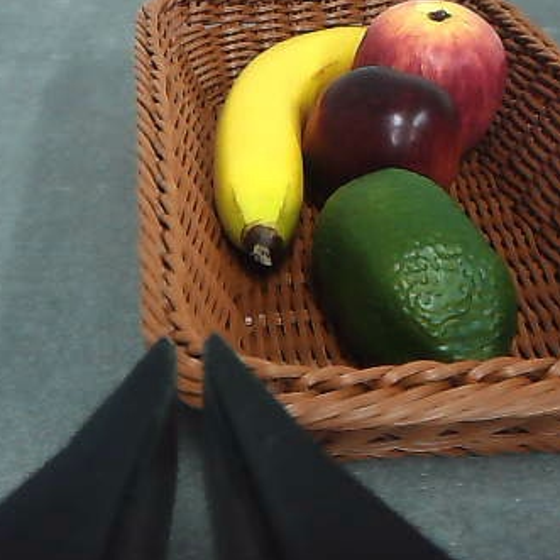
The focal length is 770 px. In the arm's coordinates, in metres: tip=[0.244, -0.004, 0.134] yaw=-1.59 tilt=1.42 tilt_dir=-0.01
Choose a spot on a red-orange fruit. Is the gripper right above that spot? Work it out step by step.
Red-orange fruit: pixel (435, 48)
Where the gripper would land: below the image
Offset right in the image ~ 0.105 m
Offset up in the image ~ 0.226 m
Image right, in the arm's axes = (cos(yaw), sin(yaw)) = (cos(-1.59), sin(-1.59)) = (-0.019, -1.000)
Image up, in the arm's axes = (-sin(yaw), cos(yaw)) = (1.000, -0.019)
Move = offset right * image right + offset up * image up = 0.105 * (-0.019, -1.000) + 0.226 * (1.000, -0.019) = (0.224, -0.109) m
Goal = tip + move = (0.244, -0.004) + (0.224, -0.109) = (0.468, -0.113) m
Length of the move = sqrt(0.224**2 + (-0.109)**2) = 0.249 m
Lined up (within 0.02 m)? 0.249 >= 0.02, so no
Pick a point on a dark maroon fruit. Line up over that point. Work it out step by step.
Dark maroon fruit: pixel (381, 122)
Where the gripper would land: below the image
Offset right in the image ~ 0.072 m
Offset up in the image ~ 0.176 m
Image right, in the arm's axes = (cos(yaw), sin(yaw)) = (cos(-1.59), sin(-1.59)) = (-0.019, -1.000)
Image up, in the arm's axes = (-sin(yaw), cos(yaw)) = (1.000, -0.019)
Move = offset right * image right + offset up * image up = 0.072 * (-0.019, -1.000) + 0.176 * (1.000, -0.019) = (0.175, -0.075) m
Goal = tip + move = (0.244, -0.004) + (0.175, -0.075) = (0.419, -0.079) m
Length of the move = sqrt(0.175**2 + (-0.075)**2) = 0.190 m
Lined up to begin with (within 0.02 m)? 0.190 >= 0.02, so no
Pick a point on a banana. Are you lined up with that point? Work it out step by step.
Banana: pixel (266, 131)
Where the gripper would land: below the image
Offset right in the image ~ 0.029 m
Offset up in the image ~ 0.192 m
Image right, in the arm's axes = (cos(yaw), sin(yaw)) = (cos(-1.59), sin(-1.59)) = (-0.019, -1.000)
Image up, in the arm's axes = (-sin(yaw), cos(yaw)) = (1.000, -0.019)
Move = offset right * image right + offset up * image up = 0.029 * (-0.019, -1.000) + 0.192 * (1.000, -0.019) = (0.191, -0.033) m
Goal = tip + move = (0.244, -0.004) + (0.191, -0.033) = (0.435, -0.037) m
Length of the move = sqrt(0.191**2 + (-0.033)**2) = 0.194 m
Lined up (within 0.02 m)? 0.194 >= 0.02, so no
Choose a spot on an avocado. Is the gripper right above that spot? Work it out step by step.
Avocado: pixel (415, 266)
Where the gripper would land: below the image
Offset right in the image ~ 0.066 m
Offset up in the image ~ 0.097 m
Image right, in the arm's axes = (cos(yaw), sin(yaw)) = (cos(-1.59), sin(-1.59)) = (-0.019, -1.000)
Image up, in the arm's axes = (-sin(yaw), cos(yaw)) = (1.000, -0.019)
Move = offset right * image right + offset up * image up = 0.066 * (-0.019, -1.000) + 0.097 * (1.000, -0.019) = (0.096, -0.068) m
Goal = tip + move = (0.244, -0.004) + (0.096, -0.068) = (0.340, -0.072) m
Length of the move = sqrt(0.096**2 + (-0.068)**2) = 0.118 m
Lined up (within 0.02 m)? 0.118 >= 0.02, so no
